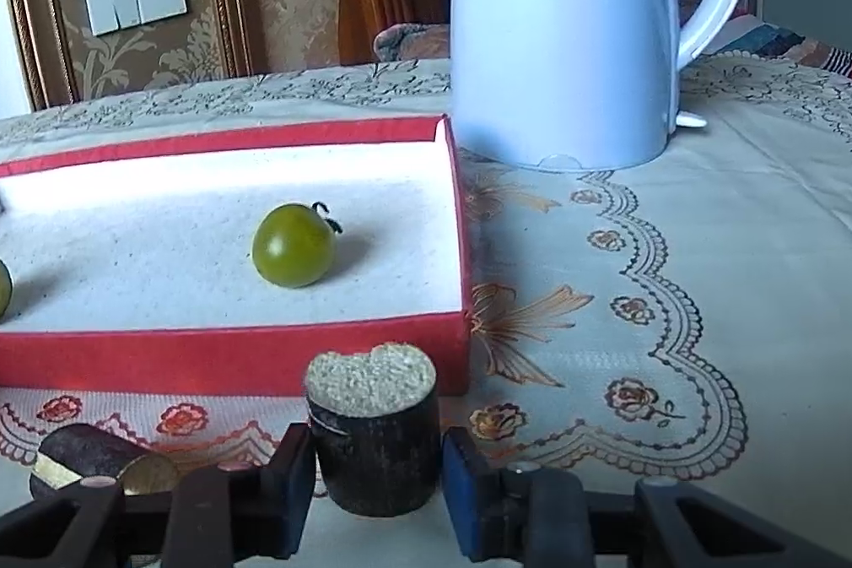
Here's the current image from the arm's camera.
**If the image is covered over from the bottom upward, is the dark cut cylinder seen at x=369, y=405 hidden before the round green tomato seen at x=294, y=241?**
yes

**A curtain is raised over the photo from its bottom edge. Which of the dark cut cylinder seen at x=369, y=405 or the round green tomato seen at x=294, y=241 gets covered first?**
the dark cut cylinder

